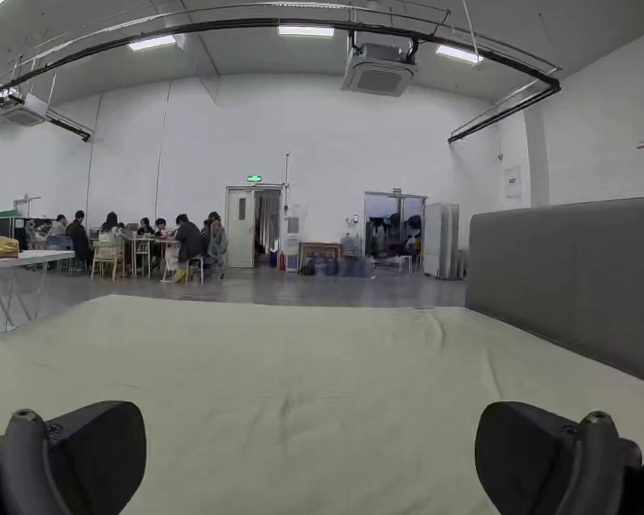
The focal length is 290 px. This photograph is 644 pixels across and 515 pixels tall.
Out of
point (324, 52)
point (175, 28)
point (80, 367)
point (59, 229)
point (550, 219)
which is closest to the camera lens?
point (80, 367)

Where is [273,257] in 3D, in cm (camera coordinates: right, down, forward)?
(-123.3, 0.6, 744.4)

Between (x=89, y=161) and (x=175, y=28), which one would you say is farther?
(x=89, y=161)

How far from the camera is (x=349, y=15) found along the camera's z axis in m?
4.312

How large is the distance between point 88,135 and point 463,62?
10317 mm

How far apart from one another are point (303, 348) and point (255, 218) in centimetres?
661.1

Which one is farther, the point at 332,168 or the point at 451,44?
the point at 332,168

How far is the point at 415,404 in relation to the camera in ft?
1.809

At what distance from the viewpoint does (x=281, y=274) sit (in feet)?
21.478

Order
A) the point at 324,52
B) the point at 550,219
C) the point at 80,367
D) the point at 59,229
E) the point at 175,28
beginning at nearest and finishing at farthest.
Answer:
the point at 80,367, the point at 550,219, the point at 175,28, the point at 59,229, the point at 324,52

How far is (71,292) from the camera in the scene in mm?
3170

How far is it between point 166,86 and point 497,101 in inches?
379.70

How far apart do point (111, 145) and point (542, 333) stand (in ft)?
30.692

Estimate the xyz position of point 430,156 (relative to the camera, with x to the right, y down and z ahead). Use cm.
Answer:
(295.2, -271.8, 732.7)

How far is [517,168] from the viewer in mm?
6651

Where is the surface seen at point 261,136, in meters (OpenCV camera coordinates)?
(-1.495, -3.069, 6.924)

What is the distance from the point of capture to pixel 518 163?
21.653ft

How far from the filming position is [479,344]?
0.890m

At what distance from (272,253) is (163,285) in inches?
133.37

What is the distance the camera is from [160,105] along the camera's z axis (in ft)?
21.472

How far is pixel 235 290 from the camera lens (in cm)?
450.2

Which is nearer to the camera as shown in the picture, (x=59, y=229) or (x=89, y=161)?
(x=59, y=229)

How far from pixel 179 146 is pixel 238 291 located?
15.620 ft
